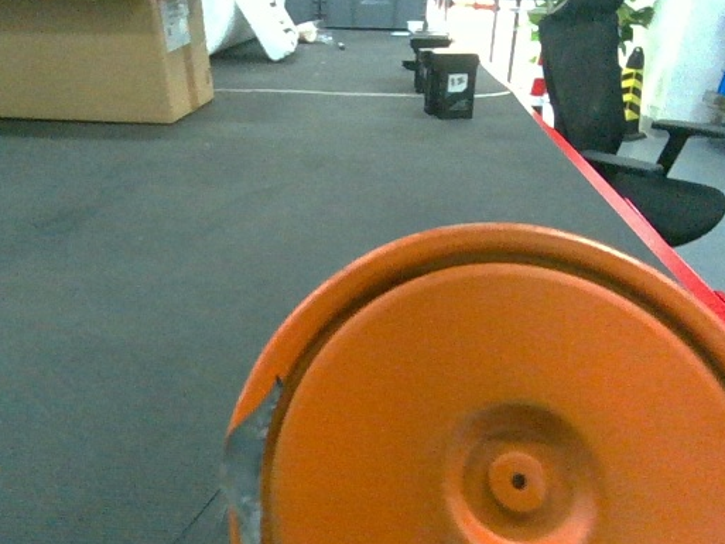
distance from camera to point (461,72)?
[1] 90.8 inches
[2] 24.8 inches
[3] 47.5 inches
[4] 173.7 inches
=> 3
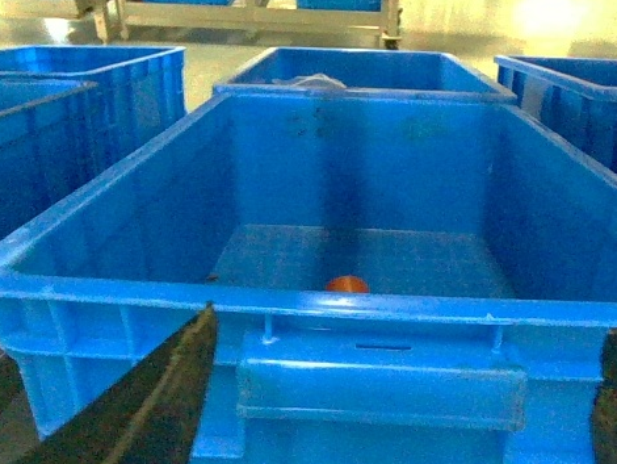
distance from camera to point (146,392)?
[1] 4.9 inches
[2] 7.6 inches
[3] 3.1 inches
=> 3
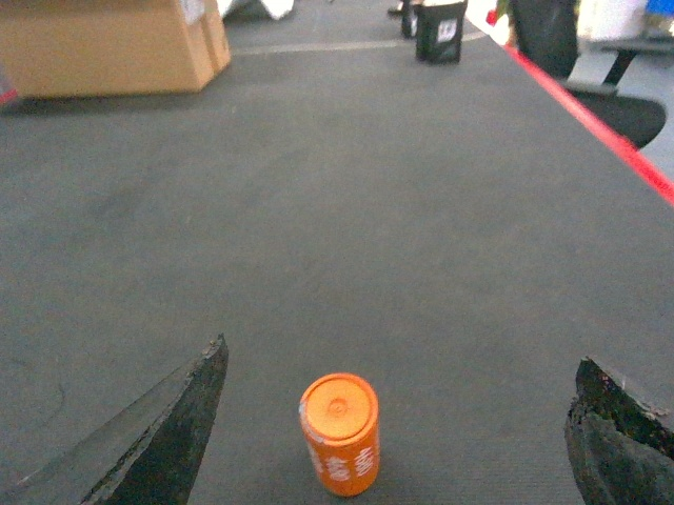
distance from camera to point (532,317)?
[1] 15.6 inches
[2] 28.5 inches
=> 1
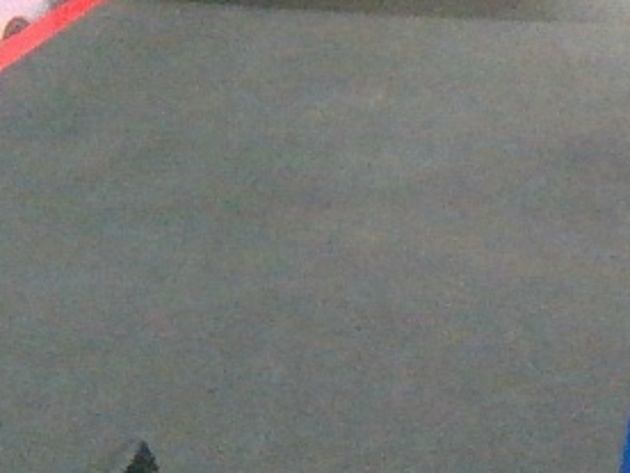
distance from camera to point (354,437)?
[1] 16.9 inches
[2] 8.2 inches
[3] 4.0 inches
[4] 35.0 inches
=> 1
